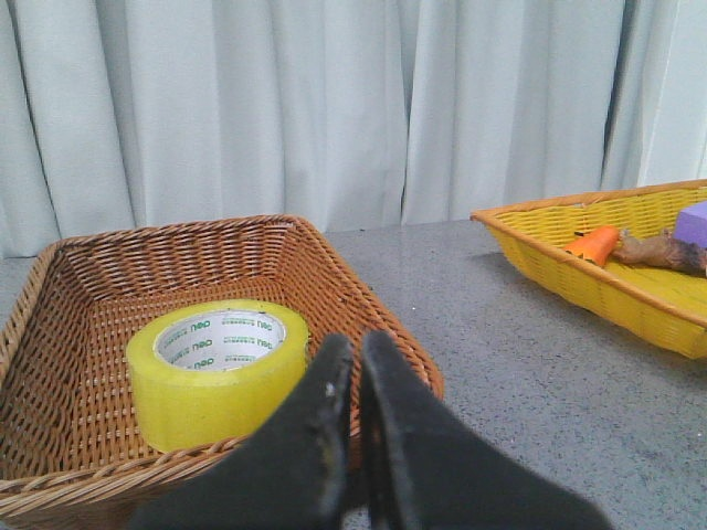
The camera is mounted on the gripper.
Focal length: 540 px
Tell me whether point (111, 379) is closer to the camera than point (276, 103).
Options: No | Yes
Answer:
Yes
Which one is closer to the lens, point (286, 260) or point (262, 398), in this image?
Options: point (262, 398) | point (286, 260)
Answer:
point (262, 398)
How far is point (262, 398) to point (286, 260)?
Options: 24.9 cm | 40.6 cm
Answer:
24.9 cm
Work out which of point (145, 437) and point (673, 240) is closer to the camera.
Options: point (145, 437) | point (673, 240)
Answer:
point (145, 437)
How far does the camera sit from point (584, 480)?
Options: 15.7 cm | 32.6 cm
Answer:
32.6 cm
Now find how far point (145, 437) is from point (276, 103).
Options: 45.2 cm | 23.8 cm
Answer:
45.2 cm
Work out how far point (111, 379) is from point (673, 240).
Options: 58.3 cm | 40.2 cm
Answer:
58.3 cm
